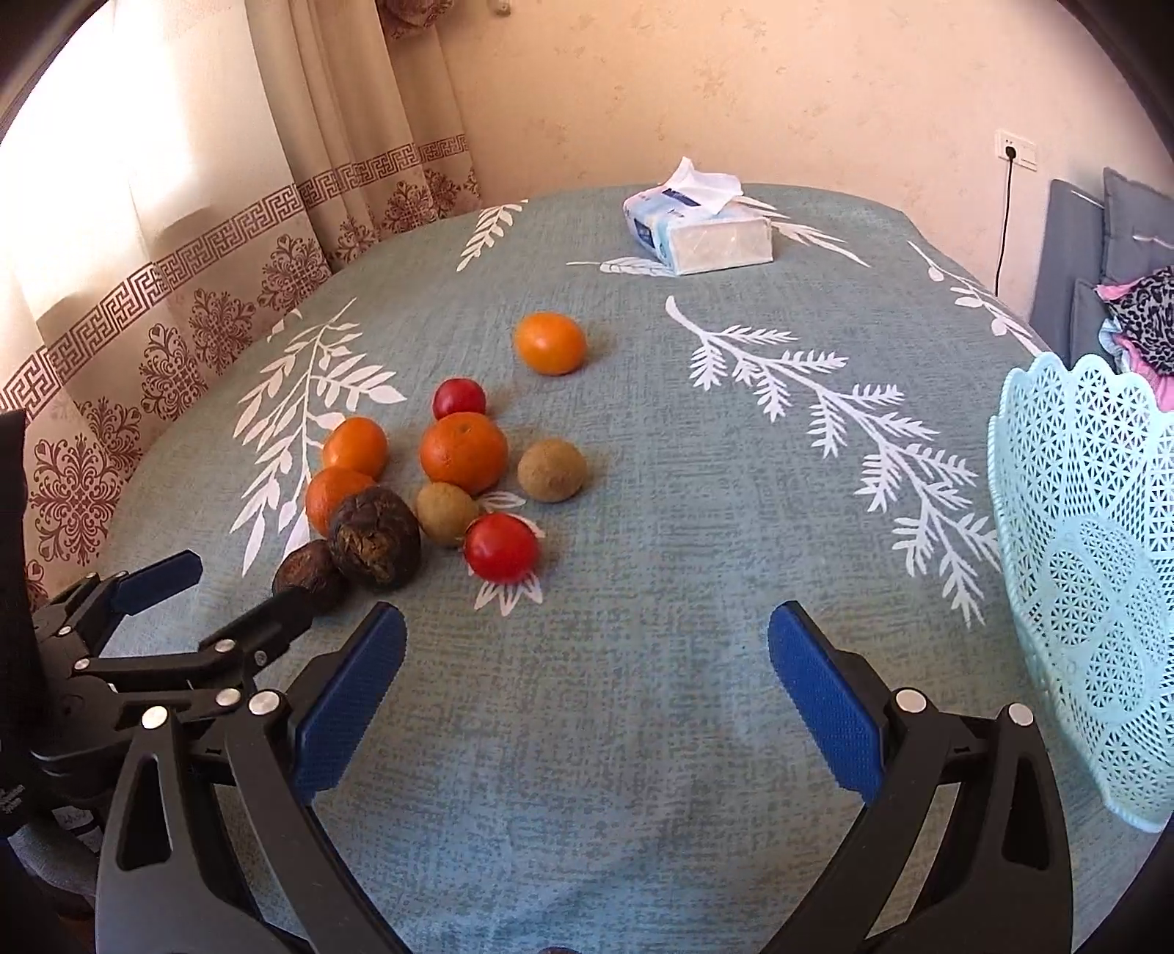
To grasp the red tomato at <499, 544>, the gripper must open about 1 inch.
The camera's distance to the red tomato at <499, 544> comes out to 6 inches.
